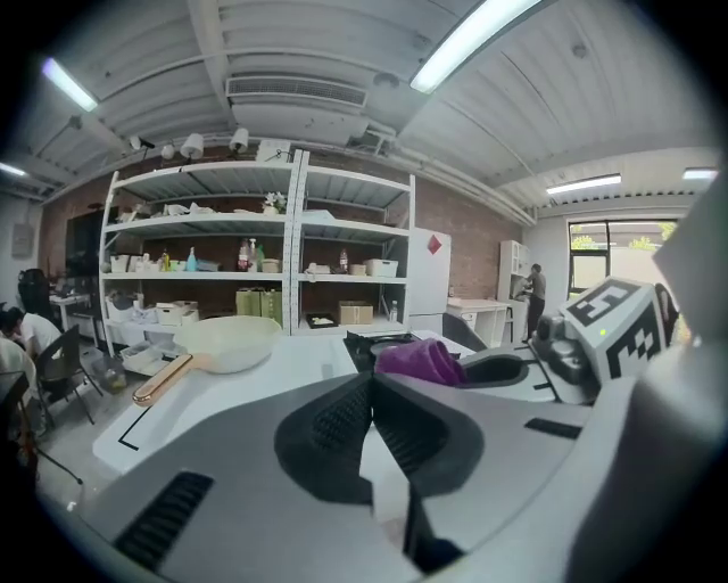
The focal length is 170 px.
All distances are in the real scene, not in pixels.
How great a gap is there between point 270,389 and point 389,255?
1.771 metres

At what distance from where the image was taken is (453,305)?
2.095 m

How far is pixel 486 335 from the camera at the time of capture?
2329 mm

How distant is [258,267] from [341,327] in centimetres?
81.4

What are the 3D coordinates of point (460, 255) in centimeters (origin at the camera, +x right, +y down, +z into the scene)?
(151.8, -58.6, 259.2)

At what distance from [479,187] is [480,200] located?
0.417 metres

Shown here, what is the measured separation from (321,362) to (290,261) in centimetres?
91.6

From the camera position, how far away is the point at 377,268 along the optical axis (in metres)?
1.461

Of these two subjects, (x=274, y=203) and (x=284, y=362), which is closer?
(x=284, y=362)

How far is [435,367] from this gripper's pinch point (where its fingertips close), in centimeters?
5.0

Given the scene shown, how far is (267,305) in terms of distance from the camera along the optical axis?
1.164 metres

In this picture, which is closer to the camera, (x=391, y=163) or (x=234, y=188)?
(x=234, y=188)

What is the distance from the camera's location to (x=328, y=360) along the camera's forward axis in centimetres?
48.6

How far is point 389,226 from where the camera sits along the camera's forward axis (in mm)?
1402

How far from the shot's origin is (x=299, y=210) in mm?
1152

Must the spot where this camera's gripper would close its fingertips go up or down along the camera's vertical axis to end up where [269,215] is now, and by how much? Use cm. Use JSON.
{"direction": "up", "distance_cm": 59.5}

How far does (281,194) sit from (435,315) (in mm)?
2039

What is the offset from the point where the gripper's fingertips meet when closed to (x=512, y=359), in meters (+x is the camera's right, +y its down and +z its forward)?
(0.124, 0.009, 0.013)

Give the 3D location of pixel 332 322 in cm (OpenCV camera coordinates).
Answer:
(-28.8, 26.2, 139.8)

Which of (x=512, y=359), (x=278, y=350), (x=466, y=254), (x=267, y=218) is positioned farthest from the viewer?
(x=466, y=254)

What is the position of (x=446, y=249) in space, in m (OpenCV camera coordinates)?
(0.828, -0.435, 1.686)

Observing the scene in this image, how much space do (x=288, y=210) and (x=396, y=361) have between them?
131.2cm

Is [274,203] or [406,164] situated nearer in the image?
[274,203]

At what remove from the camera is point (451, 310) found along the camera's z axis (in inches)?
83.13

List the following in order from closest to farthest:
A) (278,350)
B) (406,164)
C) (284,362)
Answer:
1. (284,362)
2. (278,350)
3. (406,164)

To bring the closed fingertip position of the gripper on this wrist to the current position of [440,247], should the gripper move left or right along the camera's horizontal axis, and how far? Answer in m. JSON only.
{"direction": "right", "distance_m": 0.744}

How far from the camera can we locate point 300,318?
5.064 feet
